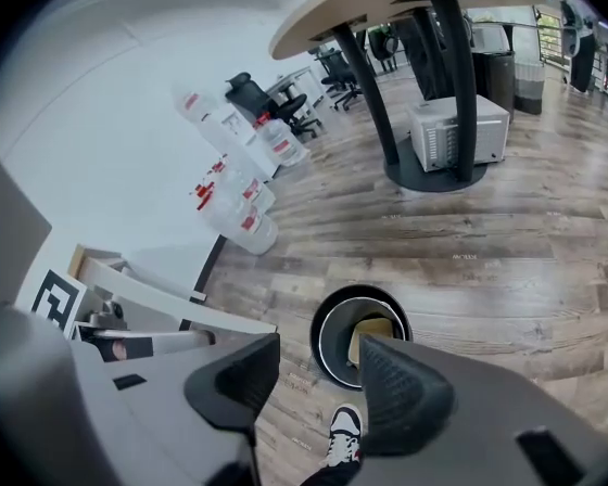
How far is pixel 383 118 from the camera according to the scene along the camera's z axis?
69.6 cm

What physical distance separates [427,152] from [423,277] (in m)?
0.588

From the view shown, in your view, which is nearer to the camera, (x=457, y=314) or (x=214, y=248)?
(x=457, y=314)

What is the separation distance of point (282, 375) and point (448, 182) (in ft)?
3.918

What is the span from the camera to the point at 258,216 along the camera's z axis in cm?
104.8

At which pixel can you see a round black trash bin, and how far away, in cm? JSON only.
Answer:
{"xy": [334, 336], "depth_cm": 39.0}

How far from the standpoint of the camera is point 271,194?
1462mm

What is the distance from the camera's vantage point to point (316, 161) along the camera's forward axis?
149.3 cm

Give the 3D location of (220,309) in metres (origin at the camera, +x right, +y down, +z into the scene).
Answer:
(-0.618, 0.482, 1.107)

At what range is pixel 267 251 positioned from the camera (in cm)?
113.5

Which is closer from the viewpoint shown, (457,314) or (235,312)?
(457,314)

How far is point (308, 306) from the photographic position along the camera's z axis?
2.379 ft

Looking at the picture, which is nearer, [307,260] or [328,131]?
[307,260]

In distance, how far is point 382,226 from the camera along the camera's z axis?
731mm

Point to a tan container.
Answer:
[377,330]

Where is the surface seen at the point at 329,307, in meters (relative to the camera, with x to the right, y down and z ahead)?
(0.064, 0.163, 0.398)

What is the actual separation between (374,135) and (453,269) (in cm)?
128.0

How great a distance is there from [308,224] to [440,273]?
0.752 metres

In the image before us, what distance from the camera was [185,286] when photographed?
1.316 meters
